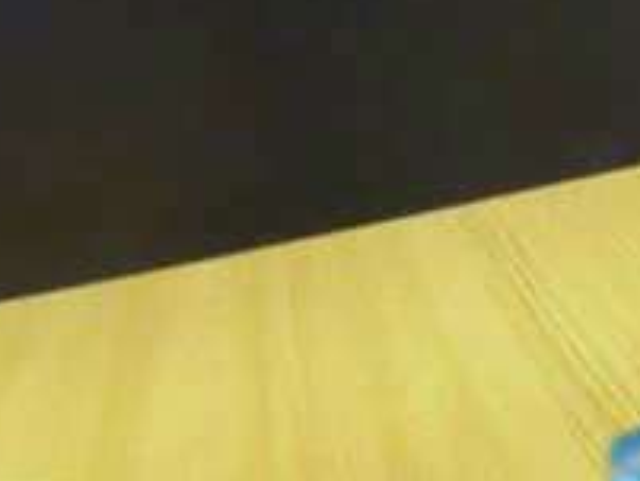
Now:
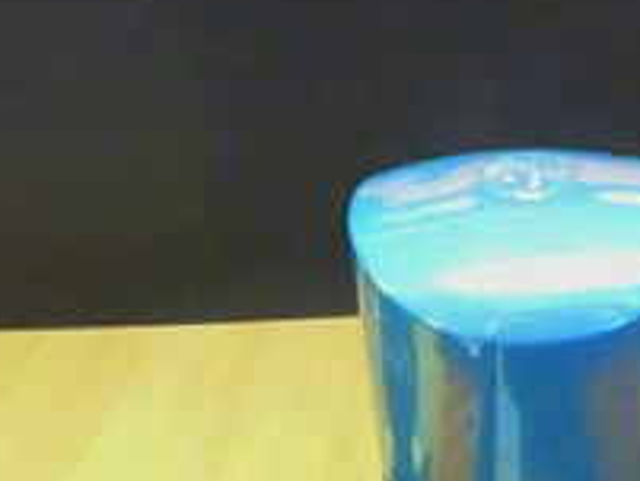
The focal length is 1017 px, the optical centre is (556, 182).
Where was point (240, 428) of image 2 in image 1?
[7, 397]
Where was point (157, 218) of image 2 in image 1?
out of view
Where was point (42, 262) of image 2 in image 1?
out of view
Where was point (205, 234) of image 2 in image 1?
out of view
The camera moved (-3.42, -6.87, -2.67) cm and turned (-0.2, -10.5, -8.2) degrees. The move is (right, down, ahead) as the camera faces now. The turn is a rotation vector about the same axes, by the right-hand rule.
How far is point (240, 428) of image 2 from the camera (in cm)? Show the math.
In image 1: (7, 397)
Lens distortion: too large to triangulate
Depth by eye ~ 54.7 cm
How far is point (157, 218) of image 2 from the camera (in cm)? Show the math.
In image 1: out of view, so can't triangulate
Depth by eye ~ 60.6 cm
